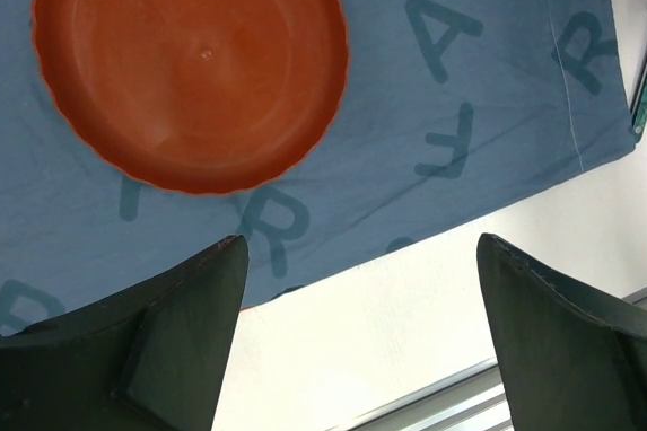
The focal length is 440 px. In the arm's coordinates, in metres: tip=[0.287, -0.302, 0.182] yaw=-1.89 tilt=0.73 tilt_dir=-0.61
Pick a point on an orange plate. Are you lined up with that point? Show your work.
Orange plate: at (190, 35)
Going straight down, the gripper lands at: (305, 176)
Gap right in the picture ~ -0.069 m
Gap up in the picture ~ 0.090 m
Picture right, in the arm's axes = (cos(yaw), sin(yaw)) = (cos(-1.89), sin(-1.89)) = (-0.314, -0.949)
Picture up, in the arm's axes = (-sin(yaw), cos(yaw)) = (0.949, -0.314)
Move = gap right * picture right + gap up * picture up = -0.069 * (-0.314, -0.949) + 0.090 * (0.949, -0.314) = (0.107, 0.037) m
Target = tip + move = (0.287, -0.302) + (0.107, 0.037) = (0.394, -0.265) m
Length of the move = sqrt(0.107**2 + 0.037**2) = 0.113 m
Lined up (within 0.02 m)? 0.113 >= 0.02, so no
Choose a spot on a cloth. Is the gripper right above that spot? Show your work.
Cloth: at (483, 97)
Going straight down, the gripper lands at: (305, 176)
Gap right in the picture ~ 0.130 m
Gap up in the picture ~ 0.053 m
Picture right, in the arm's axes = (cos(yaw), sin(yaw)) = (cos(-1.89), sin(-1.89)) = (-0.314, -0.949)
Picture up, in the arm's axes = (-sin(yaw), cos(yaw)) = (0.949, -0.314)
Move = gap right * picture right + gap up * picture up = 0.130 * (-0.314, -0.949) + 0.053 * (0.949, -0.314) = (0.009, -0.140) m
Target = tip + move = (0.287, -0.302) + (0.009, -0.140) = (0.296, -0.442) m
Length of the move = sqrt(0.009**2 + (-0.140)**2) = 0.140 m
Lined up (within 0.02 m)? 0.140 >= 0.02, so no
